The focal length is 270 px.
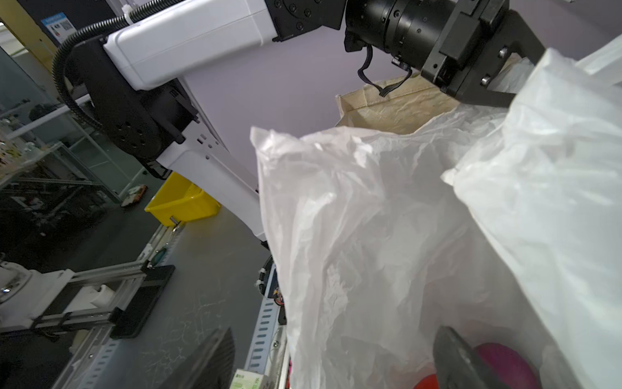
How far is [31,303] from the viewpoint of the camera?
0.788 m

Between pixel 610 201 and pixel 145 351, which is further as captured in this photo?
pixel 145 351

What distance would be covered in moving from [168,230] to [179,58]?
708 mm

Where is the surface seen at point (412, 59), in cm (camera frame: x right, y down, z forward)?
(9.1, -11.2, 23.4)

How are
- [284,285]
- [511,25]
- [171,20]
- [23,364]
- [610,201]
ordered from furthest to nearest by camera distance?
[23,364] > [171,20] > [511,25] > [284,285] > [610,201]

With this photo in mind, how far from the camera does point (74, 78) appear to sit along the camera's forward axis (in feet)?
1.031

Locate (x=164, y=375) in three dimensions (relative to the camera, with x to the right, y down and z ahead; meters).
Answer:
(-0.267, 0.312, 0.538)

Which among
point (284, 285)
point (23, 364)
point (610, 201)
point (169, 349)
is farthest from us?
point (23, 364)

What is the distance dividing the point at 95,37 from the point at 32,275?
32.97 inches

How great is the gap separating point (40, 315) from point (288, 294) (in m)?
0.981

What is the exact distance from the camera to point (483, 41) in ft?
0.648

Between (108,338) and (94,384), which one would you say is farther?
(108,338)

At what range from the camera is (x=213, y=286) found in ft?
2.124

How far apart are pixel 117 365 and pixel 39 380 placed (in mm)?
251

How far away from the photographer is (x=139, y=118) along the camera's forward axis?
1.034 feet

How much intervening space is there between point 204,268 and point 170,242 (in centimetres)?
20.0

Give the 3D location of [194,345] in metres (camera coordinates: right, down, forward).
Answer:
(-0.222, 0.272, 0.558)

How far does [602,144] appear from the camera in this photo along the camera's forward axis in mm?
66

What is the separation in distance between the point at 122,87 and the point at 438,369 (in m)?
0.352

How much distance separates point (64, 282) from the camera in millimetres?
857

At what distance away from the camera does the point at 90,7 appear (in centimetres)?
68.3

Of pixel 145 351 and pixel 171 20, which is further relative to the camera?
pixel 145 351

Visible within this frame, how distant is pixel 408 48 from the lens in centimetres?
23.0
